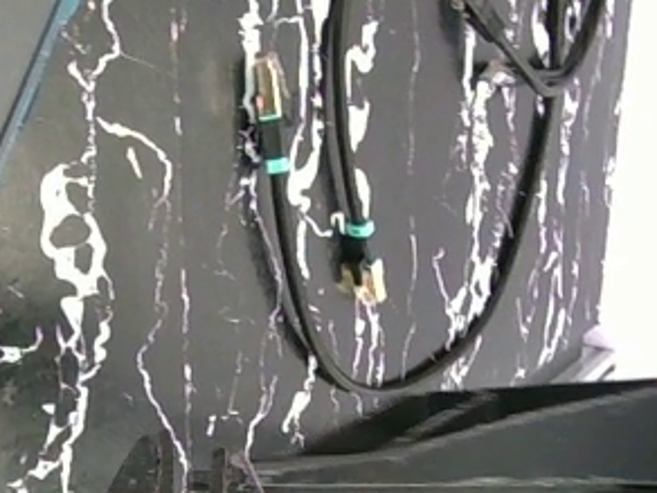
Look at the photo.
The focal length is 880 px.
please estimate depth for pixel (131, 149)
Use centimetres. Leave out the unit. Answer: 29.4
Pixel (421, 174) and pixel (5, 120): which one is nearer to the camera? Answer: pixel (5, 120)
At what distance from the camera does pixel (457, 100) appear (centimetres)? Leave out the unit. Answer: 49.6
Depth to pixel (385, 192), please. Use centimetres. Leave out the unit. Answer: 44.3
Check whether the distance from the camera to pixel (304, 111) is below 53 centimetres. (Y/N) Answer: Y.
